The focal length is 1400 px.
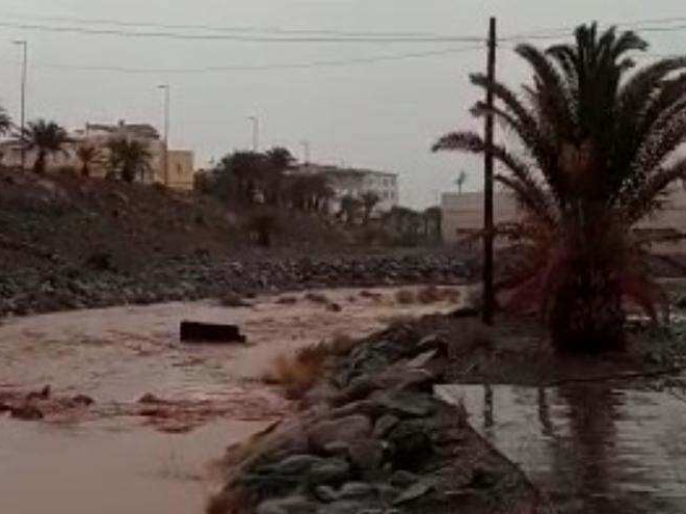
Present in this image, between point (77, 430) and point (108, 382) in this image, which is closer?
point (77, 430)

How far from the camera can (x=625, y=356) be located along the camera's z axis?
1944cm

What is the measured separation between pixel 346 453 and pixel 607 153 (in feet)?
28.4

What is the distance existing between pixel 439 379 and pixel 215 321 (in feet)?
82.9

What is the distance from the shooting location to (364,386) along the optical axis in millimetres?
16589

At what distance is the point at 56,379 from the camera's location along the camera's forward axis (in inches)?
1078

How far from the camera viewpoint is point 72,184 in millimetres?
64034

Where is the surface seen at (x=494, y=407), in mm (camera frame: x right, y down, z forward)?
(1590, 1586, 14753)

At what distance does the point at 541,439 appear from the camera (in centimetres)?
1250

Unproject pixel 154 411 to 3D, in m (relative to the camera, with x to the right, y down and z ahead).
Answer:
(-2.95, 2.42, 21.80)

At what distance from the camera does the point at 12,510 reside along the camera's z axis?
14.1 m

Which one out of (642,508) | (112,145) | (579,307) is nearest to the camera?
(642,508)

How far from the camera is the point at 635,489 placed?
10.1 meters

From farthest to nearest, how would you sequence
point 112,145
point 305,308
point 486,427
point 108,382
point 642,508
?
1. point 112,145
2. point 305,308
3. point 108,382
4. point 486,427
5. point 642,508

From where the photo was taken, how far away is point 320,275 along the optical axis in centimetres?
6359

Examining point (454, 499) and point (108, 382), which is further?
point (108, 382)

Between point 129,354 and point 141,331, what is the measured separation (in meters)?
5.74

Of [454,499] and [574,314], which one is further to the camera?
[574,314]

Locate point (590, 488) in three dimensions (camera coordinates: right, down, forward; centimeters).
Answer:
(178, 166, 1008)

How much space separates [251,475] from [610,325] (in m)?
7.97

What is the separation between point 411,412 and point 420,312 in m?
30.1

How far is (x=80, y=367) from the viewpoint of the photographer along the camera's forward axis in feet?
97.0

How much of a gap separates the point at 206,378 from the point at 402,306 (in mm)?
22278
